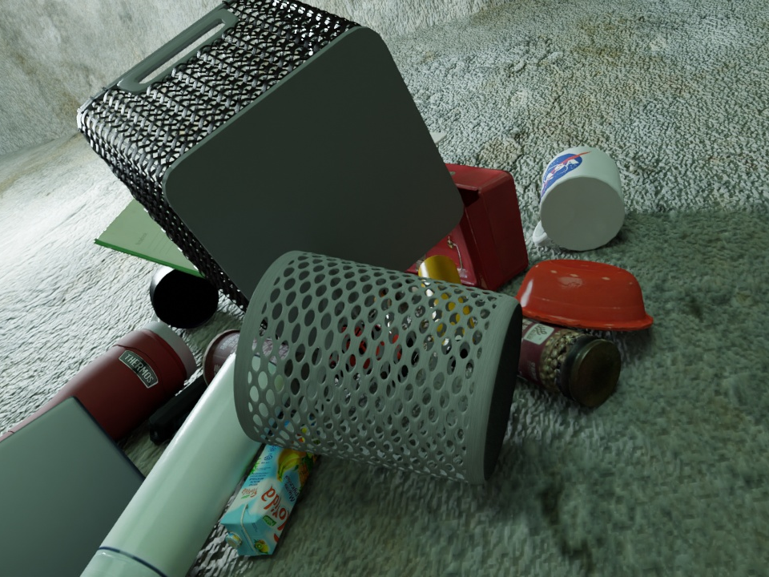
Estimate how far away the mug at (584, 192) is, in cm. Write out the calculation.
Edge pixels: (578, 146), (578, 251)
True span ~ 12.1 cm
Apparent span = 251 - 146 = 105 px
Focal length ~ 740 px
Depth = focal length * true span / apparent span = 740 * 12.1 / 105 = 85.3 cm
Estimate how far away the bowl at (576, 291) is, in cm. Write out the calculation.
Edge pixels: (515, 296), (647, 313)
True span ~ 12.0 cm
Apparent span = sqrt((647 - 515)**2 + (313 - 296)**2) = 133 px
Depth = focal length * true span / apparent span = 740 * 12.0 / 133 = 66.8 cm
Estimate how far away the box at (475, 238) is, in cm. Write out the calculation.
Edge pixels: (477, 167), (477, 287)
True span ~ 13.8 cm
Apparent span = 287 - 167 = 120 px
Depth = focal length * true span / apparent span = 740 * 13.8 / 120 = 85.1 cm
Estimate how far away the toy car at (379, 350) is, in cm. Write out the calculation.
Edge pixels: (328, 358), (411, 358)
True span ~ 8.3 cm
Apparent span = 411 - 328 = 83 px
Depth = focal length * true span / apparent span = 740 * 8.3 / 83 = 74.0 cm
